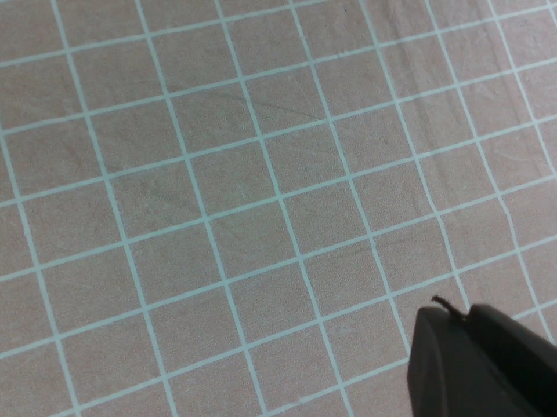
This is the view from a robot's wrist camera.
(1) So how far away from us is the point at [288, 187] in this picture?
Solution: About 34.0 cm
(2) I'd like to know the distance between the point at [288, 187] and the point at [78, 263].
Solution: About 13.7 cm
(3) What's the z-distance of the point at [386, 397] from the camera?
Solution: About 32.8 cm
